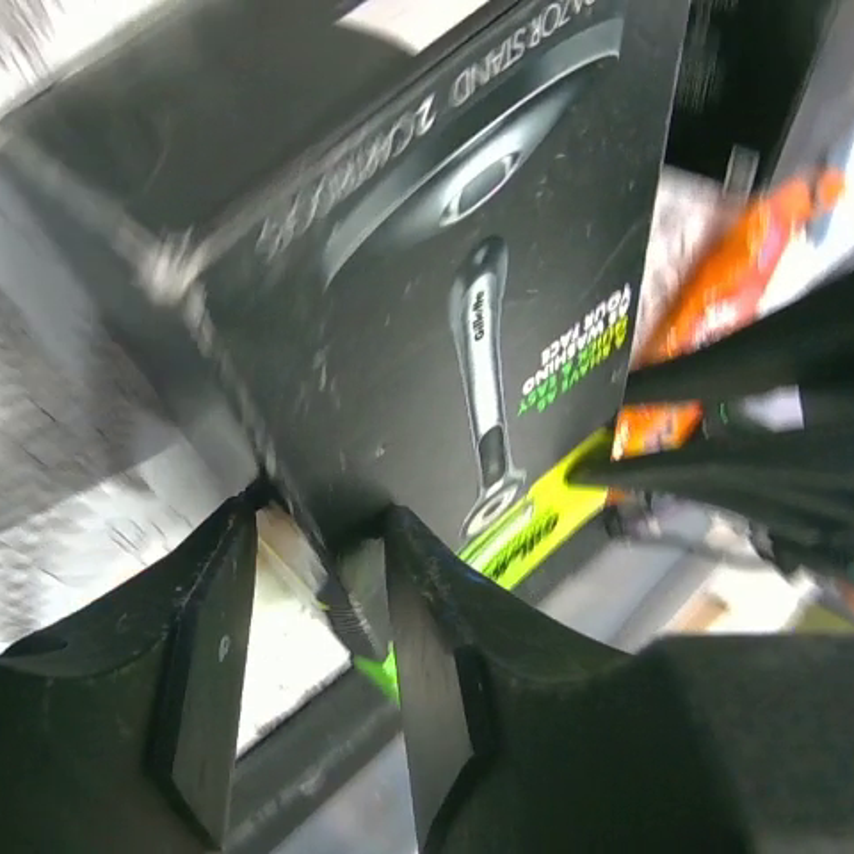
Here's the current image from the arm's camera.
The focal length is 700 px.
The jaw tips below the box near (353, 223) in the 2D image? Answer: Yes.
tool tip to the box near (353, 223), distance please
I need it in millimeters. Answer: 72 millimetres.
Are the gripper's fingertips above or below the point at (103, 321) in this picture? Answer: Below.
